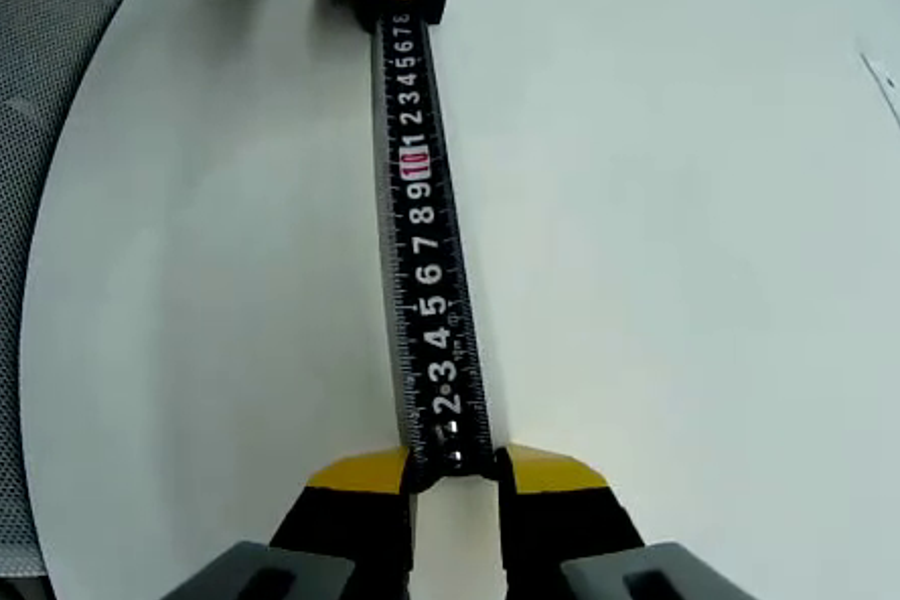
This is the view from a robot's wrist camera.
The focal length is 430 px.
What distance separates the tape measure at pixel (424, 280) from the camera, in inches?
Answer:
5.0 inches
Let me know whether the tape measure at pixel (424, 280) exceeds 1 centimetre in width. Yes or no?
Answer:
yes
